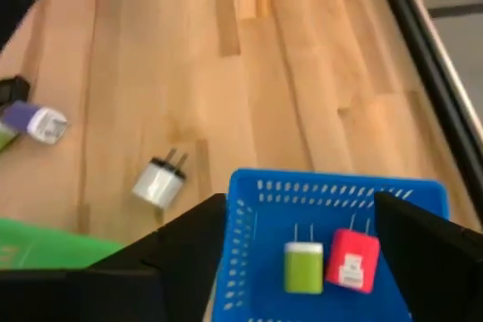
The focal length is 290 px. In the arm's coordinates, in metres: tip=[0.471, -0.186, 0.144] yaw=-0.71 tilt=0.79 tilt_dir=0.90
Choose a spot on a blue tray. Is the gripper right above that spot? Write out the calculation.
Blue tray: at (275, 198)
Going straight down, the gripper lands at: (298, 248)
Gap right in the picture: about -0.018 m
Gap up in the picture: about 0.042 m
Picture right, in the arm's axes = (cos(yaw), sin(yaw)) = (cos(-0.71), sin(-0.71)) = (0.758, -0.652)
Picture up, in the arm's axes = (-sin(yaw), cos(yaw)) = (0.652, 0.758)
Move = gap right * picture right + gap up * picture up = -0.018 * (0.758, -0.652) + 0.042 * (0.652, 0.758) = (0.014, 0.044) m
New position = tip + move = (0.471, -0.186) + (0.014, 0.044) = (0.485, -0.142) m
Length of the move = sqrt(0.014^2 + 0.044^2) = 0.046 m
Lined up (within 0.02 m)? 0.046 >= 0.02, so no
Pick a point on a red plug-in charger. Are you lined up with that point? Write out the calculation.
Red plug-in charger: at (355, 249)
Going straight down, the gripper lands at: (298, 248)
Gap right in the picture: about 0.042 m
Gap up in the picture: about -0.001 m
Picture right, in the arm's axes = (cos(yaw), sin(yaw)) = (cos(-0.71), sin(-0.71)) = (0.758, -0.652)
Picture up, in the arm's axes = (-sin(yaw), cos(yaw)) = (0.652, 0.758)
Move = gap right * picture right + gap up * picture up = 0.042 * (0.758, -0.652) + (-0.001) * (0.652, 0.758) = (0.031, -0.028) m
New position = tip + move = (0.471, -0.186) + (0.031, -0.028) = (0.502, -0.214) m
Length of the move = sqrt(0.031^2 + (-0.028)^2) = 0.042 m
Lined up (within 0.02 m)? 0.042 >= 0.02, so no
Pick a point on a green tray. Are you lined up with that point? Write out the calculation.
Green tray: at (33, 247)
Going straight down, the gripper lands at: (298, 248)
Gap right in the picture: about -0.200 m
Gap up in the picture: about 0.000 m
Picture right, in the arm's axes = (cos(yaw), sin(yaw)) = (cos(-0.71), sin(-0.71)) = (0.758, -0.652)
Picture up, in the arm's axes = (-sin(yaw), cos(yaw)) = (0.652, 0.758)
Move = gap right * picture right + gap up * picture up = -0.200 * (0.758, -0.652) + 0.000 * (0.652, 0.758) = (-0.152, 0.130) m
New position = tip + move = (0.471, -0.186) + (-0.152, 0.130) = (0.319, -0.056) m
Length of the move = sqrt((-0.152)^2 + 0.130^2) = 0.200 m
Lined up (within 0.02 m)? 0.200 >= 0.02, so no
